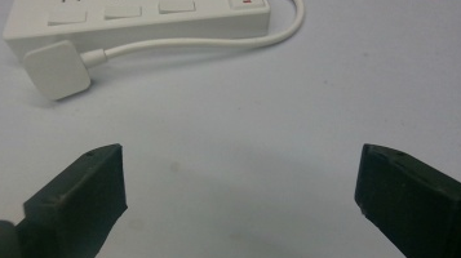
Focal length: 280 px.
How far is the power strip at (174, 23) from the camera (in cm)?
23.2
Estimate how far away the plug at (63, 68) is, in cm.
18.8
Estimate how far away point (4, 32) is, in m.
0.222
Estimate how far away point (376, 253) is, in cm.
15.7
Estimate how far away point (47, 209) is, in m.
0.061
